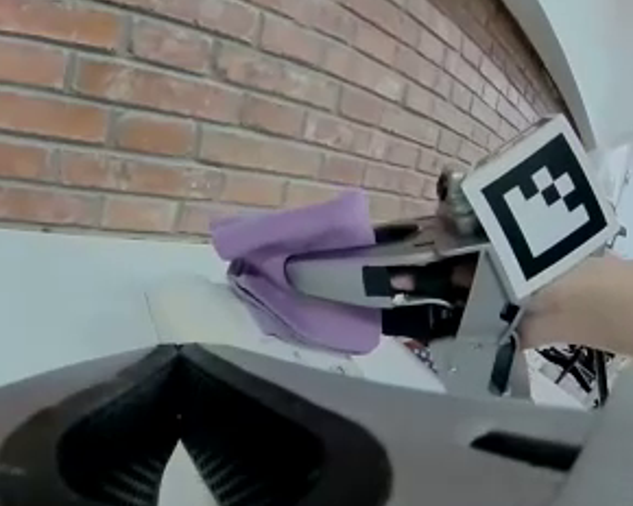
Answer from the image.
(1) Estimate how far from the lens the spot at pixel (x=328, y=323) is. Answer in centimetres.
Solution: Its depth is about 25.5 cm.
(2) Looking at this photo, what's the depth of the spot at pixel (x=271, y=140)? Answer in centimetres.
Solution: Looks like 50.0 cm.
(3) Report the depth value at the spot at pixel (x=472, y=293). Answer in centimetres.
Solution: The camera is 18.4 cm from the spot at pixel (x=472, y=293).
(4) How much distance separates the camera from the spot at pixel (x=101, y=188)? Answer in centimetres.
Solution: 35.5 cm or so.
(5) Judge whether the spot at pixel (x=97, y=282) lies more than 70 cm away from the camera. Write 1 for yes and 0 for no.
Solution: 0
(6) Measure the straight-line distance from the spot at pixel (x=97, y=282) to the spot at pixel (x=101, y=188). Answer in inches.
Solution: It comes to 5.2 in.
